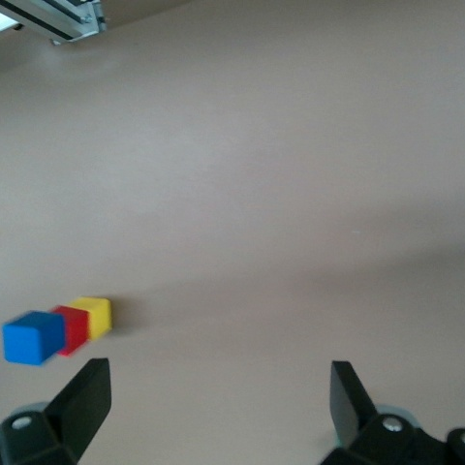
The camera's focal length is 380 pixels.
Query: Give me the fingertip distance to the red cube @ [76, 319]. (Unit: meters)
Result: 0.419
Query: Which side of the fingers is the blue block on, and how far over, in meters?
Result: left by 0.247
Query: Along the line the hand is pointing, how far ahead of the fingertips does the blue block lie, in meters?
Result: 0.276
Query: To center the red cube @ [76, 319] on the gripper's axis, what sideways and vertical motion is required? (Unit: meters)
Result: left by 0.224, then down by 0.097
